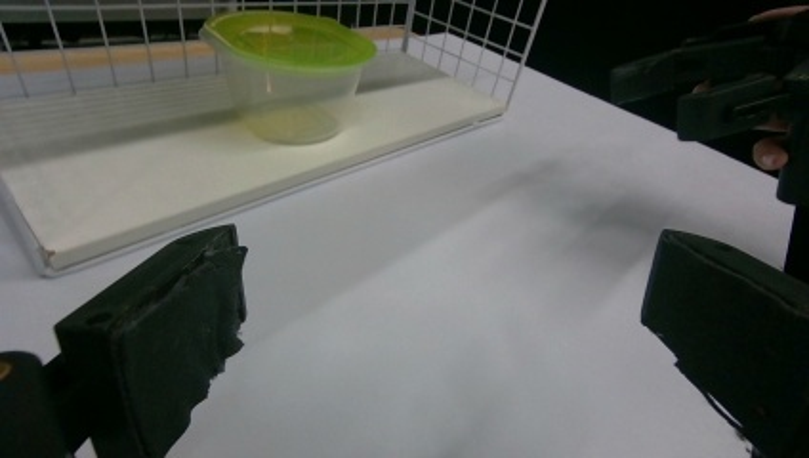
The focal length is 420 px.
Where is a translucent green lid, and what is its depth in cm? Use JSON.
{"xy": [296, 42], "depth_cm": 30.3}
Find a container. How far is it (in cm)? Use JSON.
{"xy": [304, 113], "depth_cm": 27.4}
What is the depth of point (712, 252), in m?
0.074
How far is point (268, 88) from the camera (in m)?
0.258
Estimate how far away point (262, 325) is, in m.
0.190
